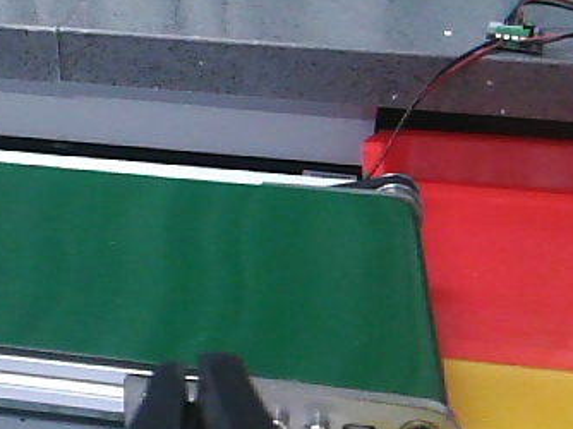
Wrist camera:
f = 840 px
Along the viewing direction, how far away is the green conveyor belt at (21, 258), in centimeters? The green conveyor belt at (21, 258) sits about 34.8cm away.
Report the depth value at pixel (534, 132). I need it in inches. I'd say 23.0in.
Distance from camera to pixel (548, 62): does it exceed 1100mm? Nope.
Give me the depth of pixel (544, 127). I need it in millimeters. Looks like 583mm.
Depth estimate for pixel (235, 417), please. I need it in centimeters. Estimated at 9.5cm.
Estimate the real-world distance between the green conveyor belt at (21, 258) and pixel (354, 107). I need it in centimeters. Best guess: 29.5cm.
